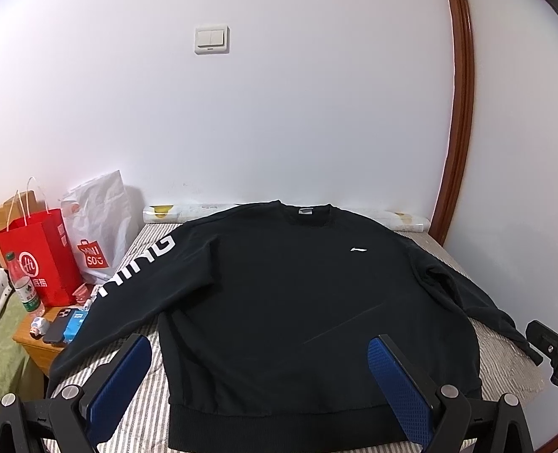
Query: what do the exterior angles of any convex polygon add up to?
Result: they always add up to 360 degrees, taking one at each corner.
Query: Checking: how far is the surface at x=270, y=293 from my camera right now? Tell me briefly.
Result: 43.6 cm, roughly.
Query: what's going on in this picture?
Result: a black long-sleeved top is spread out on a striped bed against a white wall, with a gripper's dark jaws and blue pads at the bottom of the view.
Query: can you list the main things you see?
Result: black top, bed, red bag, white plastic bag, bottle, small wooden table, wall switch, gripper jaws
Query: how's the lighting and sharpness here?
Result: it's brightly and evenly lit, and the picture looks mostly sharp.
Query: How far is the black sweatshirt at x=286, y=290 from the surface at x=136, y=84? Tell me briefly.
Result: Approximately 65.7 cm.
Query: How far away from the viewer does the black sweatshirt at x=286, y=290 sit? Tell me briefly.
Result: Roughly 44.8 cm from the viewpoint.
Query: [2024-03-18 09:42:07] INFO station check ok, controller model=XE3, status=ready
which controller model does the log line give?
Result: XE3
